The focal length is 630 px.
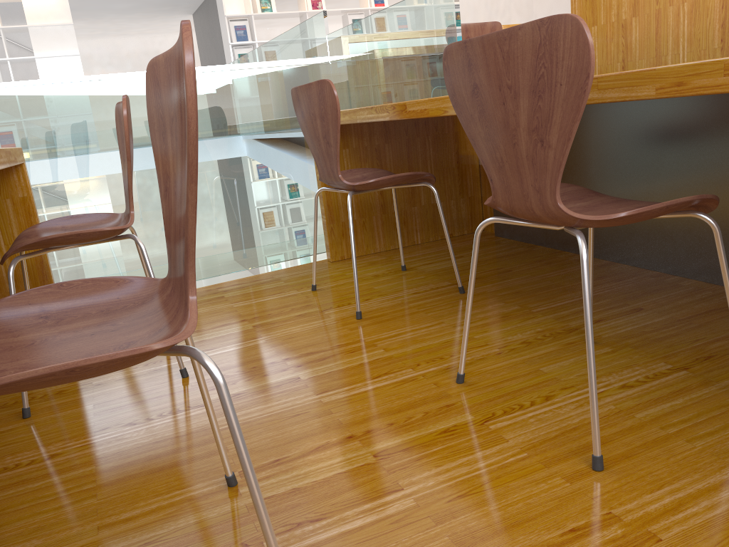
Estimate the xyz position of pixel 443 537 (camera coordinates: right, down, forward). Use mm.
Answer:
(111, 372, 890)

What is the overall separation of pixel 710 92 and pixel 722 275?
0.35 metres

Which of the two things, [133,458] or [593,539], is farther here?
[133,458]

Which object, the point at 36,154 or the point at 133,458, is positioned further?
the point at 36,154

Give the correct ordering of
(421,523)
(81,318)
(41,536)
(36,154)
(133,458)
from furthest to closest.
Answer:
(36,154) > (133,458) > (41,536) > (421,523) > (81,318)

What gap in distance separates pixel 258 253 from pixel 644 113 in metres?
1.48

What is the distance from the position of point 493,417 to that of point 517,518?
0.31m

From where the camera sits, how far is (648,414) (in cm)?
115

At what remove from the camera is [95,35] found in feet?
34.5

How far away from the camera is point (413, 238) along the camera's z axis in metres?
2.78

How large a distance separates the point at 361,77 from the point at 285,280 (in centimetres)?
92

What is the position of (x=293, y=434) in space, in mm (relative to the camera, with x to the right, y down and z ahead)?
(-138, 314, 1230)

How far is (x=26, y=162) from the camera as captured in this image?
211 cm

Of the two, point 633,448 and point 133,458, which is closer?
point 633,448

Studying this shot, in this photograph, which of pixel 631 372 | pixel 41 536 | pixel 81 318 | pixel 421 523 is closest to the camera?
pixel 81 318

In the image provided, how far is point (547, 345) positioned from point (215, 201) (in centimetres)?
143

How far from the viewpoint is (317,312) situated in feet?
6.53

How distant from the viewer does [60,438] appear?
1332 millimetres

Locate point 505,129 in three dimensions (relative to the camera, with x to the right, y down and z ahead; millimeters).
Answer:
(238, -243, 1063)

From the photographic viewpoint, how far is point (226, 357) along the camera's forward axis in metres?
1.69

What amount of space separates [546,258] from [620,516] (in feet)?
4.96

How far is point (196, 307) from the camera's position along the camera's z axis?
0.70 metres

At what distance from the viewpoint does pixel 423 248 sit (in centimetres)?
271
